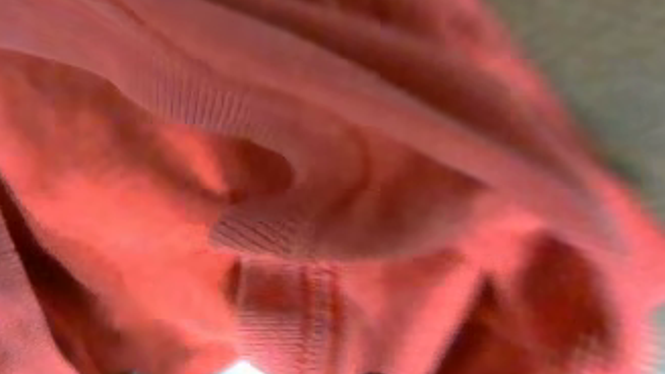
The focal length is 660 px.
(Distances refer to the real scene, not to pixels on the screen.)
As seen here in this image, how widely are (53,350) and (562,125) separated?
150mm

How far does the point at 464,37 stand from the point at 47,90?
0.366 ft

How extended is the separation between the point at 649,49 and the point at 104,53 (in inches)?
5.81

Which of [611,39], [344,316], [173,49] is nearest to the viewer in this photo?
[173,49]

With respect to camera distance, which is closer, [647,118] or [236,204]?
[236,204]

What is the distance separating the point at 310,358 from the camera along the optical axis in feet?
0.493

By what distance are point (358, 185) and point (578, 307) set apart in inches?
2.50

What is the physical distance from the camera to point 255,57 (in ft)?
0.432

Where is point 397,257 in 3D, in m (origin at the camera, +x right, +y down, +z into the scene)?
(0.014, 0.015, 0.149)

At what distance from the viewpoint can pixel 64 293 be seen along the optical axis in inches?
6.56

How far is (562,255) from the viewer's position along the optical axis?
0.542 ft

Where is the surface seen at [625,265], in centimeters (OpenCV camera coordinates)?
(7.1, 1.9, 17.3)

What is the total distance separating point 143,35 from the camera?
0.130m

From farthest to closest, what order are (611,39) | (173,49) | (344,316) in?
(611,39) > (344,316) > (173,49)

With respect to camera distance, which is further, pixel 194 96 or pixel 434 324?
pixel 434 324

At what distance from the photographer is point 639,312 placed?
17.5 cm

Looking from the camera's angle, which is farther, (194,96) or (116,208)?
(116,208)

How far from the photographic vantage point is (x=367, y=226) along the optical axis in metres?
0.146

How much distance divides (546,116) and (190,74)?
10.7cm

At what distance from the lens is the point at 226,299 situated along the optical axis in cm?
15.6

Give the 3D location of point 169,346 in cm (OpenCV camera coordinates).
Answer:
(-4.3, 4.2, 16.9)

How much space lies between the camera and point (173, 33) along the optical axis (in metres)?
0.129

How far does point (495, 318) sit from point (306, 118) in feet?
0.235
